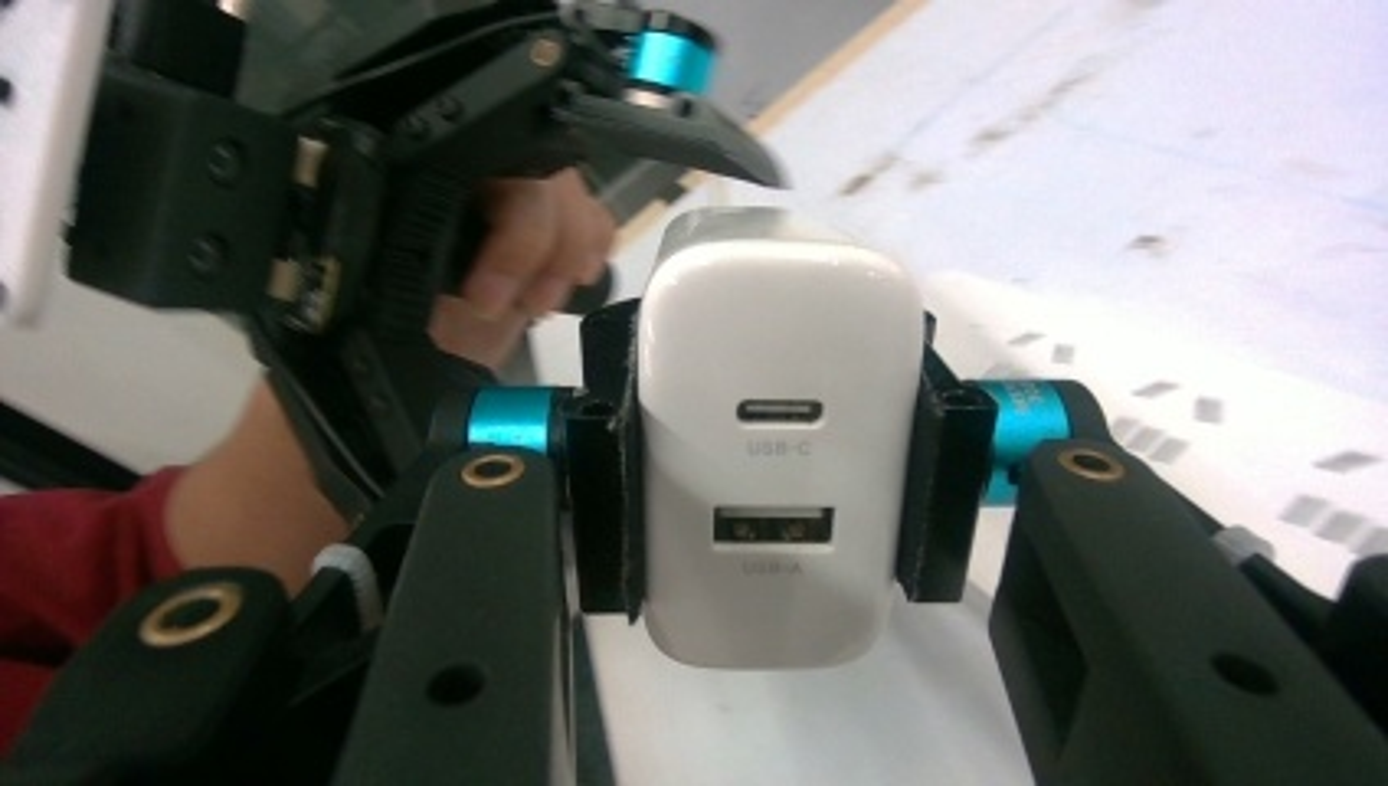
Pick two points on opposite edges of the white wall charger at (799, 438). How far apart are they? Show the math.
Actual size ≈ 3.3 cm
Edges: (646, 438), (908, 438)
Size in the image = 908 − 646 = 262 px
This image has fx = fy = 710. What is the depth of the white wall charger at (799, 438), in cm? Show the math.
Depth = focal length × actual size / size in the image = 710 × 3.3 / 262 = 8.9 cm
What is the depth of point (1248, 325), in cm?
21.1
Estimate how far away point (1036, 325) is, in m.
0.219
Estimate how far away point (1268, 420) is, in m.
0.162
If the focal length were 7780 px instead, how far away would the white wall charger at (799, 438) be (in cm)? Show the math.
Depth = focal length × actual size / size in the image = 7780 × 3.3 / 262 = 98.0 cm
